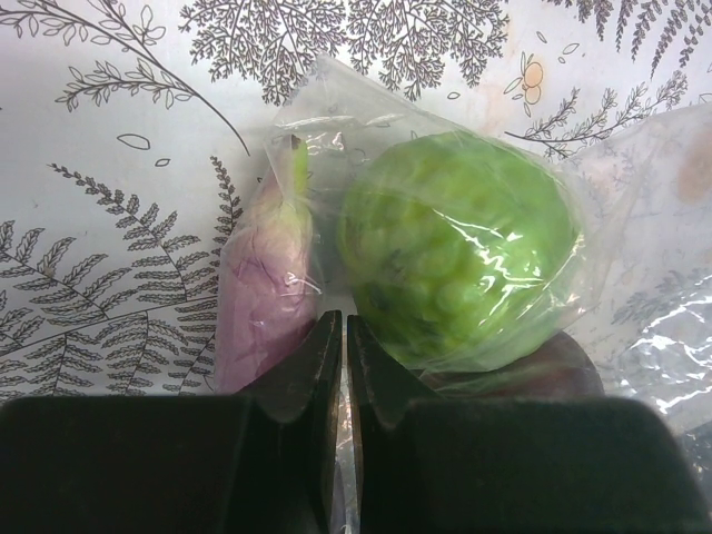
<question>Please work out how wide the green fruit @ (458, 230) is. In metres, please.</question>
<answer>Approximately 0.067m</answer>
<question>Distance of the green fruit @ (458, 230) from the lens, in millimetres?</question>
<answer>Approximately 112mm</answer>
